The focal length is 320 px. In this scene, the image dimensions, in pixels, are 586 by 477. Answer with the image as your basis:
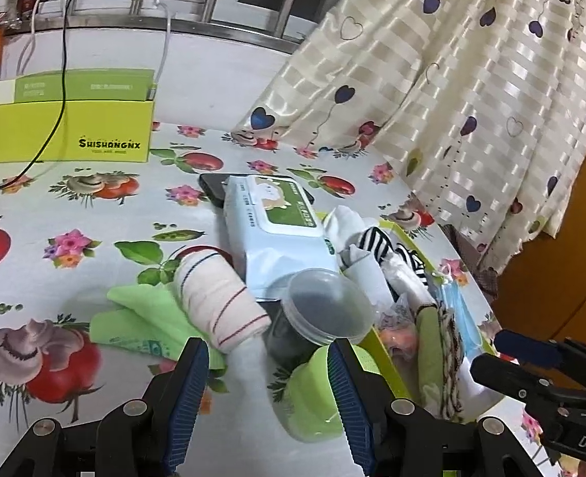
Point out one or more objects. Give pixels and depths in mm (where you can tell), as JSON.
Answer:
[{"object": "lime box", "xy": [72, 130], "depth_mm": 350}, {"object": "folded green cloth", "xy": [142, 318], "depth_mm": 217}, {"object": "wipes pack", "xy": [276, 235], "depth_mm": 272}, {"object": "clear lid", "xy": [325, 303]}, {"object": "green-capped container", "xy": [313, 399], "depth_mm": 168}]

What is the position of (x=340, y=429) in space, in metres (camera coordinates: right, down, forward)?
(0.032, 0.118, 0.173)

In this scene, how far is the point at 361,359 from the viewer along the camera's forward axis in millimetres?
189

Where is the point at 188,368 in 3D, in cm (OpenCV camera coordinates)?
(-3.3, 4.1, 9.2)

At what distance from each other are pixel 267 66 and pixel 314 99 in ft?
0.371

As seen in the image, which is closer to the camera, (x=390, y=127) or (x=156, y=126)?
(x=156, y=126)

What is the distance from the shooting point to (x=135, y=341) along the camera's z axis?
0.202 m

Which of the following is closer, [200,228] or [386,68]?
[200,228]

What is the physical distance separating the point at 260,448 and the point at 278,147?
57.6 cm

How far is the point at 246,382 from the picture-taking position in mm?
216

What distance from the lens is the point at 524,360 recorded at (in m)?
0.174

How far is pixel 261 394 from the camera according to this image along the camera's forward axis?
21.1cm

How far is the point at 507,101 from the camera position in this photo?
635 millimetres

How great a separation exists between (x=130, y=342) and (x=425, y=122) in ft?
2.424

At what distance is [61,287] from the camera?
216mm

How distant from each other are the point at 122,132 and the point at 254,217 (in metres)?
0.267

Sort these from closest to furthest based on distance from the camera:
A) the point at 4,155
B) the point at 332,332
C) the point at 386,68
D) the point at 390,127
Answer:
the point at 332,332 < the point at 4,155 < the point at 386,68 < the point at 390,127

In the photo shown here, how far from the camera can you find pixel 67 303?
0.208 metres
